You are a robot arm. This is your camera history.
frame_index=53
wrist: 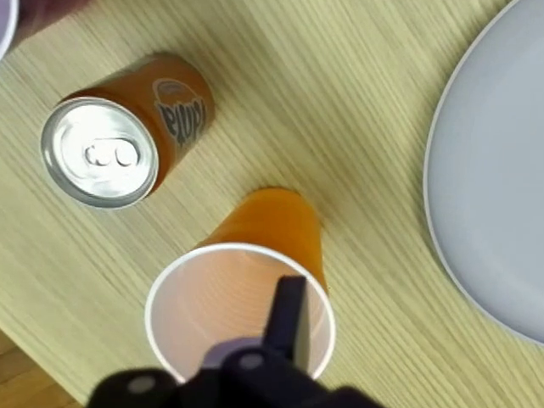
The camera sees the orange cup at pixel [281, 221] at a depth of 33.2 centimetres.
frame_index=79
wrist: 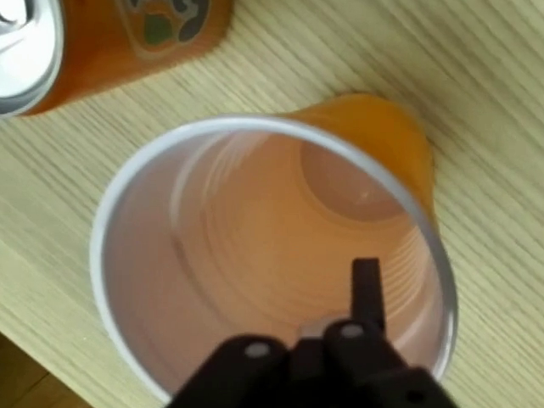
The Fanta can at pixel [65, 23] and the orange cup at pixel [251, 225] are 8.6 centimetres apart.
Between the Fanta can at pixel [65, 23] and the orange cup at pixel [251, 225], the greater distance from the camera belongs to the orange cup.
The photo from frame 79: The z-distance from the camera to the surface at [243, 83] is 26.0 centimetres.
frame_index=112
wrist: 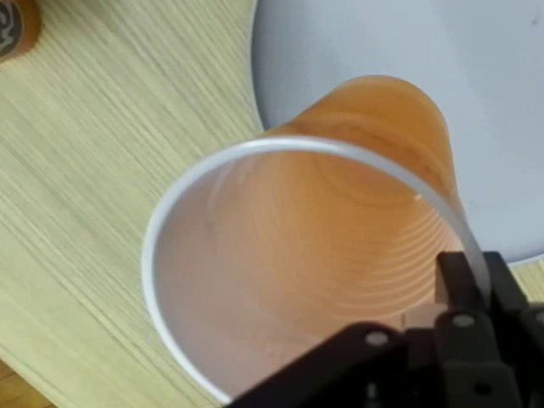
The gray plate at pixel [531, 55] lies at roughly 35.0 centimetres from the camera.
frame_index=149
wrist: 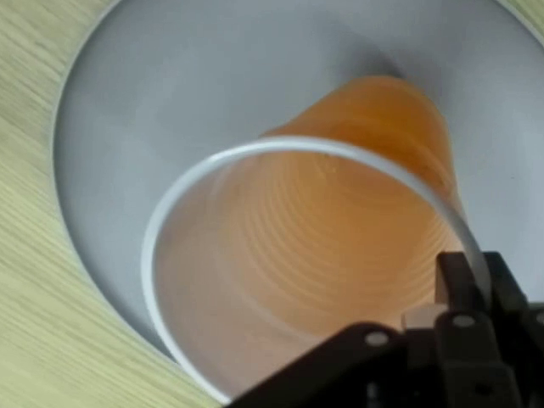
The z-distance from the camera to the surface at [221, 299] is 19.3 centimetres.
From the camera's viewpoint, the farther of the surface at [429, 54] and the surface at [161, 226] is the surface at [429, 54].
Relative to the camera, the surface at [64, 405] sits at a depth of 43.4 centimetres.
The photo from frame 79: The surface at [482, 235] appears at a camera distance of 24.8 centimetres.
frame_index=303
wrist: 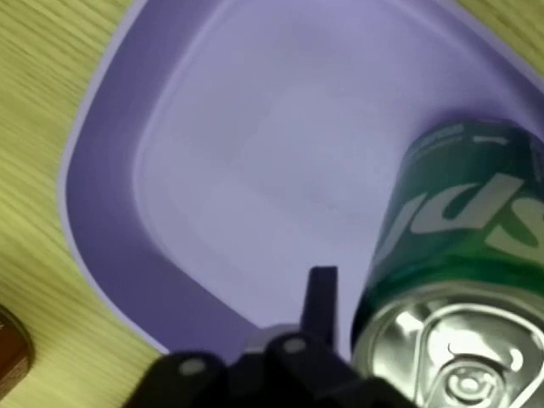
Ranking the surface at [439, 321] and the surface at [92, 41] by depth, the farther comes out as the surface at [92, 41].
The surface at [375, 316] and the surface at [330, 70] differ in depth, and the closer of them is the surface at [375, 316].
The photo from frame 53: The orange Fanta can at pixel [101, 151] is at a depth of 29.5 centimetres.
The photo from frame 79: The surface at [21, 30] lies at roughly 16.5 centimetres from the camera.
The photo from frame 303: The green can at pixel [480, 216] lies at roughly 14.0 centimetres from the camera.
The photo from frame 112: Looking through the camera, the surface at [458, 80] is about 36.4 centimetres away.
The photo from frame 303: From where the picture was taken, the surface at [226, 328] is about 28.2 centimetres away.
